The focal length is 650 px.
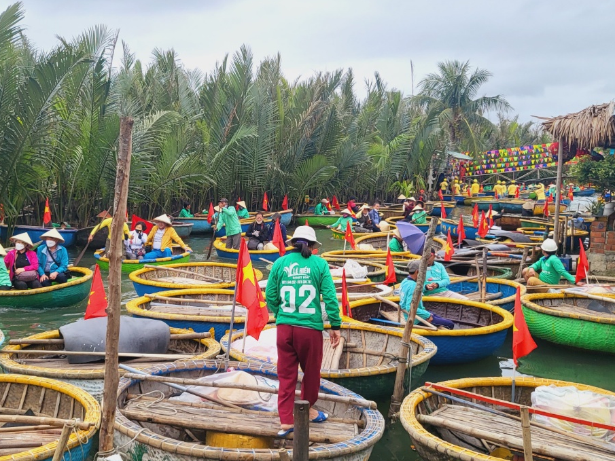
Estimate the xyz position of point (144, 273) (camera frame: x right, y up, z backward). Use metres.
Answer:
(-2.92, -0.76, -11.52)

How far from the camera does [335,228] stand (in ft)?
71.8

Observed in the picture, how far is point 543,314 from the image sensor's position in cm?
907

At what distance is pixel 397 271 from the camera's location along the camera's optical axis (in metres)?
12.4

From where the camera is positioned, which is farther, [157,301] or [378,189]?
[378,189]

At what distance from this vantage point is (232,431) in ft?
15.1

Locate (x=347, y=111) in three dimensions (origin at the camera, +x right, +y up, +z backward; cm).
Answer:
(174, 527, -2948)

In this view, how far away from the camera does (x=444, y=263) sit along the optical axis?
42.8ft

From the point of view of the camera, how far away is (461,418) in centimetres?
539

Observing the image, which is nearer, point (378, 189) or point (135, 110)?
point (135, 110)

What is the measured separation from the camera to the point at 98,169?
1655 cm

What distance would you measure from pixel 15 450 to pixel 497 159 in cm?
3462

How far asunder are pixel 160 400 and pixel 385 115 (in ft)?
87.9

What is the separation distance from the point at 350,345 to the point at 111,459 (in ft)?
12.8

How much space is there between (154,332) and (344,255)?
808 cm

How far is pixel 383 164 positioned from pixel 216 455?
25.3 meters

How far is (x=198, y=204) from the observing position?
79.5ft

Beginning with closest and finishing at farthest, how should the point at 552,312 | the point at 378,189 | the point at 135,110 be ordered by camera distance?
the point at 552,312, the point at 135,110, the point at 378,189

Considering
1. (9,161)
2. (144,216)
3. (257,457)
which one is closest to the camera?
(257,457)

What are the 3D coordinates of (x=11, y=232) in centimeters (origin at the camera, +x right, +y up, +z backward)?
(-746, -4, -1605)

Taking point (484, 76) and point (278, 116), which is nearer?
point (278, 116)

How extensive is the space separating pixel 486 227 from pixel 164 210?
10.2m

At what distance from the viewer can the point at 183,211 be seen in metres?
22.0
